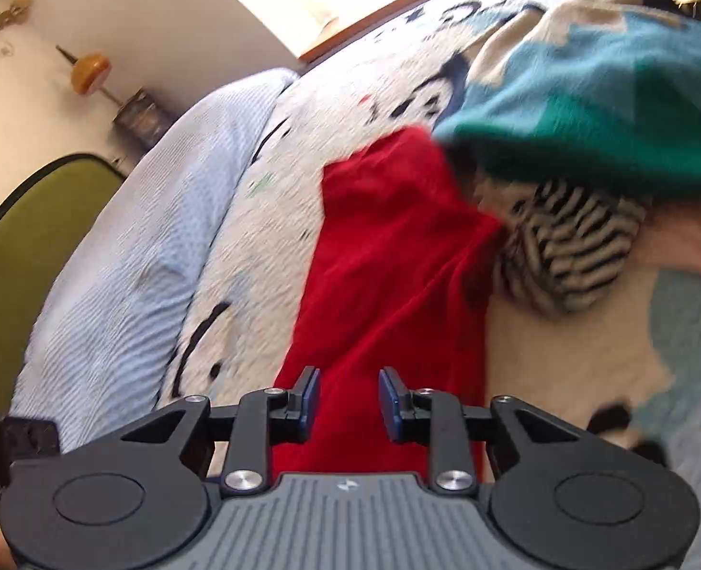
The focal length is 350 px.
From this vantage point, how far off is the spot at pixel (214, 354) in millimetres? Tell me briefly. I'd estimate 448 millimeters.
How far does the spot at pixel (469, 370) lie from the point of view of this shot in millimetres? Tell me briefly. The depth is 209 millimeters.
How far back from the lens is the spot at pixel (548, 267) in millimetres? Tell me briefly. It's roughly 198 millimeters from the lens.
Which is further into the scene, the spot at pixel (218, 143) or the spot at pixel (158, 362)? Tell me briefly. Probably the spot at pixel (218, 143).
Check whether the spot at pixel (150, 83) lies at a greater depth than the spot at pixel (288, 107). Yes.
